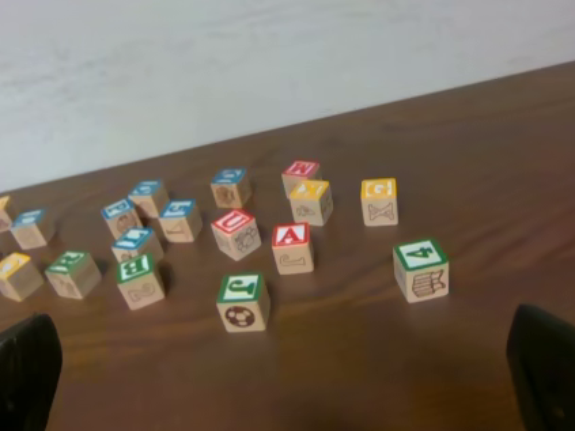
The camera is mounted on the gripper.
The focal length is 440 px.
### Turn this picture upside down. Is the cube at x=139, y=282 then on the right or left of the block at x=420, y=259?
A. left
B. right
B

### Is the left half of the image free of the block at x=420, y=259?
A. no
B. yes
B

